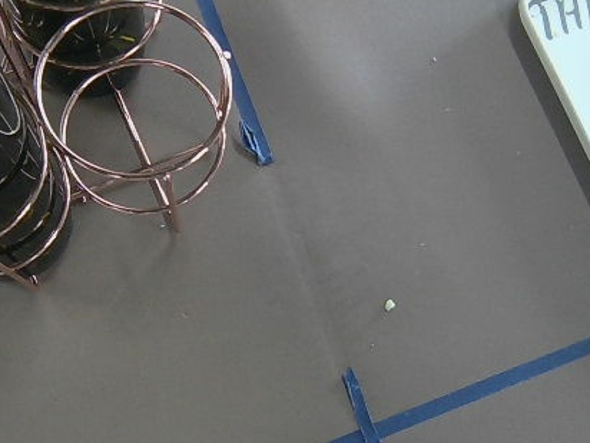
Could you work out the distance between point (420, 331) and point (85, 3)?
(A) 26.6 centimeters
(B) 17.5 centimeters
(A)
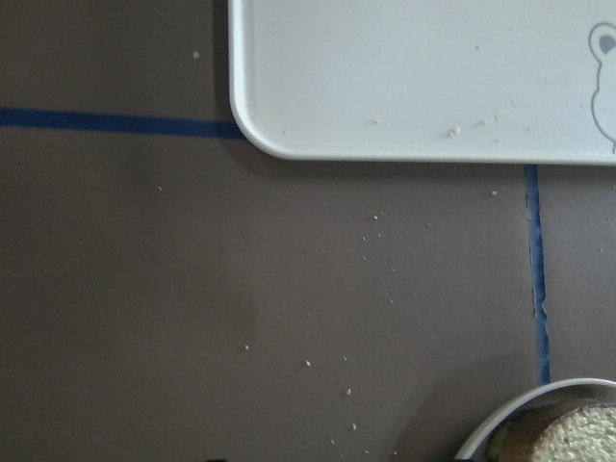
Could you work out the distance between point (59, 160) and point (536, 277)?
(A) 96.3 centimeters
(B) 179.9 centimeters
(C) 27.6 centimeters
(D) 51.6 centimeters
(C)
